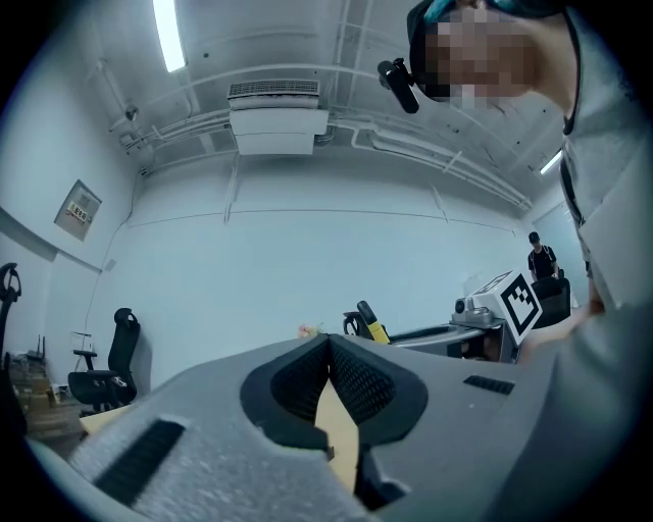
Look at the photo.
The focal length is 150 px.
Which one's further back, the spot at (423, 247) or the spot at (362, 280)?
The spot at (423, 247), it's more distant.

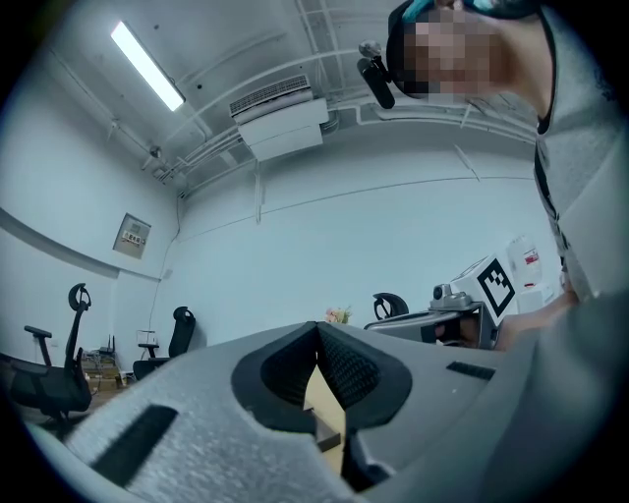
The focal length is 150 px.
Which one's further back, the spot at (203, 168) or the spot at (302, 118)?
The spot at (203, 168), it's more distant.

